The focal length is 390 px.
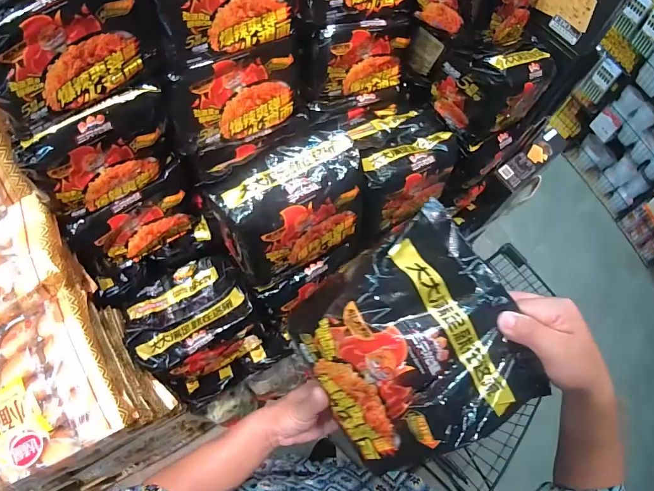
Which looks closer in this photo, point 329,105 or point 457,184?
point 329,105

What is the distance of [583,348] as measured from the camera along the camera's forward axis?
0.908 ft

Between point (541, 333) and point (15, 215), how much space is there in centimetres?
62.1

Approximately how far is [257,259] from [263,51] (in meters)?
0.287

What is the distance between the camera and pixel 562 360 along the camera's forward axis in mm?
279

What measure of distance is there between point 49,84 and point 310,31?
0.353 m

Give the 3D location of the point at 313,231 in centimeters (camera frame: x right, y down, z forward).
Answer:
(-2.0, -1.9, 55.0)

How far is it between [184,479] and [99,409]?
0.450 feet

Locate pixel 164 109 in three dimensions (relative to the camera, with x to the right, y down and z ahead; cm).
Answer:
(-20.5, -17.1, 44.0)

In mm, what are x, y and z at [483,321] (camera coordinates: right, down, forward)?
(139, 67, 323)

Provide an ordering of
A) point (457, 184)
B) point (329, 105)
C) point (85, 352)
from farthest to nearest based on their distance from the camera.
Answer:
point (457, 184) → point (329, 105) → point (85, 352)

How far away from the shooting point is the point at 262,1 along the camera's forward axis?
42.3cm

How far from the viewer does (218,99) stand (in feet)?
1.566

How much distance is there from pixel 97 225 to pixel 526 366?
555 mm

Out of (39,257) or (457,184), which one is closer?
(39,257)

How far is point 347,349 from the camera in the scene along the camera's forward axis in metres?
0.338

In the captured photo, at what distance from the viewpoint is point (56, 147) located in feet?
1.182

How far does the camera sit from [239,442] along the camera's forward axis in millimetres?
415

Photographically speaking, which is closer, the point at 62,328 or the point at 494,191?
the point at 62,328

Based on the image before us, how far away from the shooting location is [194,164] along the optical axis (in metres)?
0.527

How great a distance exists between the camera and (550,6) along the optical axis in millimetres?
506

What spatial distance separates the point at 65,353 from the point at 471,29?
69.7 centimetres

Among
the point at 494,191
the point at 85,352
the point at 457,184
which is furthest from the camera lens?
the point at 494,191
